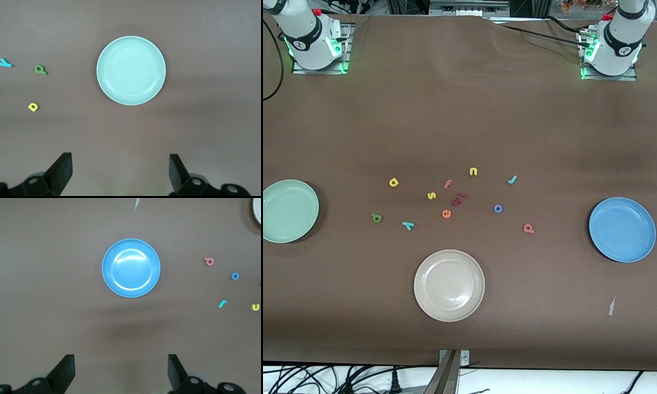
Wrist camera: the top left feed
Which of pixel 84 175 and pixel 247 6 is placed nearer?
pixel 247 6

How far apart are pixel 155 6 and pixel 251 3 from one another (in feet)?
0.874

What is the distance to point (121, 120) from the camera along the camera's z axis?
0.545 meters

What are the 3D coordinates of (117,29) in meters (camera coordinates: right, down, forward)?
(-0.036, -0.193, 0.464)

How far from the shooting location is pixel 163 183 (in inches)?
24.33

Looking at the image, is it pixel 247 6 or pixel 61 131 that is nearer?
pixel 247 6

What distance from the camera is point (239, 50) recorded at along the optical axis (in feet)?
1.580

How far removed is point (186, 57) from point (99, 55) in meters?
0.252

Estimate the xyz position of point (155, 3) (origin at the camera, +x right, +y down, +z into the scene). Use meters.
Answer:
(0.070, -0.255, 0.445)

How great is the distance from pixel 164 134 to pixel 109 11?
0.412 metres

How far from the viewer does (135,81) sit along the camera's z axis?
1.650 feet

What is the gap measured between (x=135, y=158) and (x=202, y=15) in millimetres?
497

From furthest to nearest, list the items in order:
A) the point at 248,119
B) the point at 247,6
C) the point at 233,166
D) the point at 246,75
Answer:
the point at 233,166
the point at 248,119
the point at 246,75
the point at 247,6

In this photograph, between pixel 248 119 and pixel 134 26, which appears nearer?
pixel 134 26

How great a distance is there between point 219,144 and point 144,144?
26.5cm

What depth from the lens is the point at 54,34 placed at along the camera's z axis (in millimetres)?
467

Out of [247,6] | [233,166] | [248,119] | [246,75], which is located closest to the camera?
[247,6]

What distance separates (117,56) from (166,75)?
15.6 cm

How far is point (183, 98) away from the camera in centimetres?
52.4

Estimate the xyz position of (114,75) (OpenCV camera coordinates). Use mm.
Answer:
(-48, -68, 496)

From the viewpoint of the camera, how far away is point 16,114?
53.6 centimetres

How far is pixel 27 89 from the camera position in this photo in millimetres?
512

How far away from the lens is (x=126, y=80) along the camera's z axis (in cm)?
50.1
